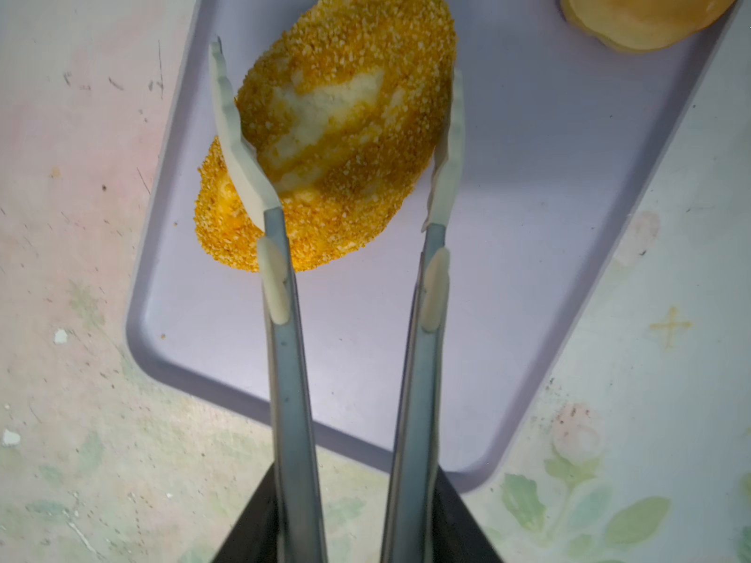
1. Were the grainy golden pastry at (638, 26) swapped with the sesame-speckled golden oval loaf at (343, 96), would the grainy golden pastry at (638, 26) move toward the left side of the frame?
yes
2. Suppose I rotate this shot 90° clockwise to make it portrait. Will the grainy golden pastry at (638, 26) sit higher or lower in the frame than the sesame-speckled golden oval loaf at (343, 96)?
lower
